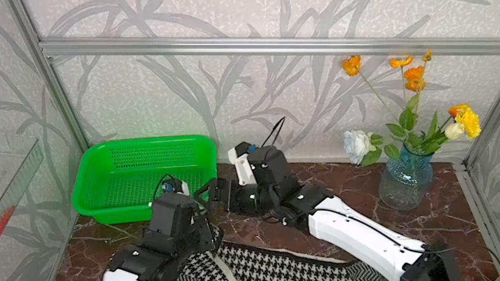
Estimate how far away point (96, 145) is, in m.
1.166
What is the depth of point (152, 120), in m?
1.156
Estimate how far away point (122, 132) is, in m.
1.195
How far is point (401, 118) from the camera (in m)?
0.945
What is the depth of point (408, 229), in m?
1.080
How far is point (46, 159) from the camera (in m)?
1.037
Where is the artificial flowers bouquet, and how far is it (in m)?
(411, 129), 0.941 m
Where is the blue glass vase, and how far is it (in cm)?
(405, 180), 103.5 cm
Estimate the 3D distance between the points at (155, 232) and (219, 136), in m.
0.643
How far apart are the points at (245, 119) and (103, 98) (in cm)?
39.6
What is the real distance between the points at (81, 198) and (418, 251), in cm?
86.1
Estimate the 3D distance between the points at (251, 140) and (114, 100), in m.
0.407
